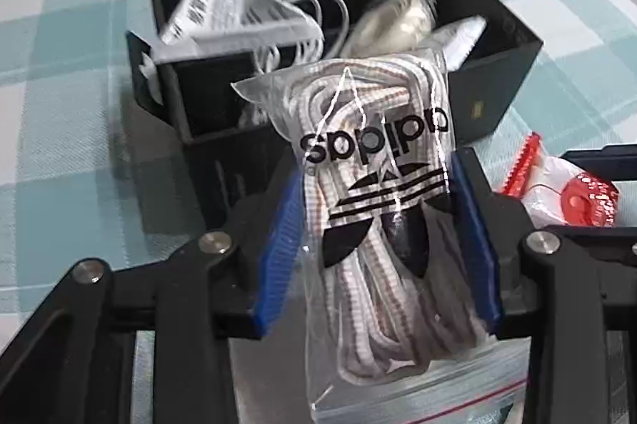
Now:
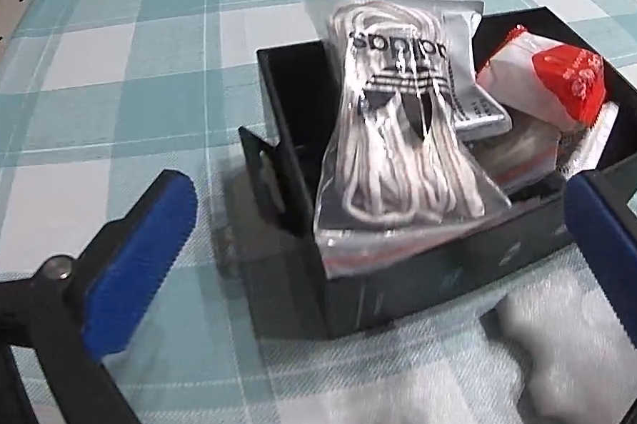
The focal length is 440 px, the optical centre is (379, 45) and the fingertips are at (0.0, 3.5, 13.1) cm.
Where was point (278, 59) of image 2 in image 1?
out of view
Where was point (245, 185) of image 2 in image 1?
[132, 87]
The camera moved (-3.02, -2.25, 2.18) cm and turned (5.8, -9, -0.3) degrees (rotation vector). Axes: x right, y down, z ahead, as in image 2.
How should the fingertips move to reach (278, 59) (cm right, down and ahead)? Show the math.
Match in image 1: out of view, so can't triangulate
Estimated depth: about 20.9 cm
Right of the camera = (x - centre x) * depth / focal length = (278 - 379) * 20.9 / 440 = -4.8 cm
Down from the camera = (y - centre y) * depth / focal length = (59 - 45) * 20.9 / 440 = 0.7 cm
From the fingertips = (right, down, depth) - fingertips = (-4.8, 0.7, 20.9) - (0.0, 3.5, 13.1) = (-4.8, -2.8, 7.8) cm
If I closed now, would that point be between the fingertips? no
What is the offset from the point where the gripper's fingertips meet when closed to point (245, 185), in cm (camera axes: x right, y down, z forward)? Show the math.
Match in image 1: (132, 87)
Lens distortion: too large to triangulate
Estimated depth: about 22.7 cm
Right of the camera: about -7.4 cm
Down from the camera: about 7.7 cm
From the fingertips = (right, down, depth) - fingertips = (-7.4, 7.7, 22.7) - (0.0, 3.5, 13.1) = (-7.4, 4.2, 9.6) cm
If I closed now, would that point be between the fingertips? no
